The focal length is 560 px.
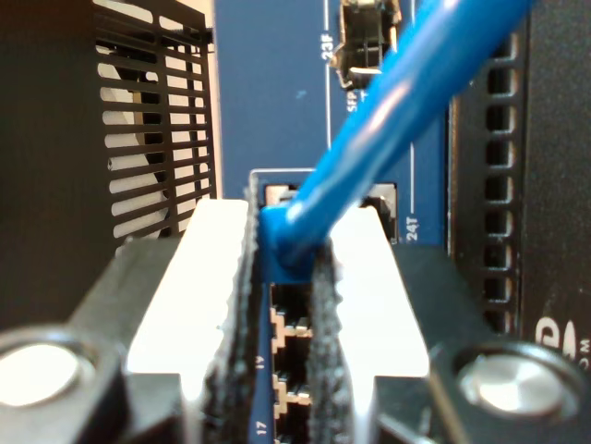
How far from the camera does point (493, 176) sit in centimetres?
9.3

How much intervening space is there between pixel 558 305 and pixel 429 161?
1.31 inches

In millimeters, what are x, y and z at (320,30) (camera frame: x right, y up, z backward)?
(3, 35, -104)

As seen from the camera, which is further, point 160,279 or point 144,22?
point 144,22

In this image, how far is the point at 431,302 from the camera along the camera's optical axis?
7.8 cm

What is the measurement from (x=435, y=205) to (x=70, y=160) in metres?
0.26

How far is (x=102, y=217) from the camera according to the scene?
1.125 ft

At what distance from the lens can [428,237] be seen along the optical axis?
4.25 inches

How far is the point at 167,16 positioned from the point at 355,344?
41.9 cm

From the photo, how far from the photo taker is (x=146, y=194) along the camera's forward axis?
0.40 m

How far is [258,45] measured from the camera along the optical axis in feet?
0.35

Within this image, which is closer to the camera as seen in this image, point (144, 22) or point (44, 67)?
point (44, 67)

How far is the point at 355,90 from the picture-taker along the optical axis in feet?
0.34

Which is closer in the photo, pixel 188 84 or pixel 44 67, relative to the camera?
pixel 44 67

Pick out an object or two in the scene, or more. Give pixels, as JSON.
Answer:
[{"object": "blue cable", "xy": [406, 101]}]

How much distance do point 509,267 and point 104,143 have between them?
29.8cm

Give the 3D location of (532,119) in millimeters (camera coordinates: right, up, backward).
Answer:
(36, 16, -89)

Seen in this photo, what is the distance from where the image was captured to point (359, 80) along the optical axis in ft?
0.34
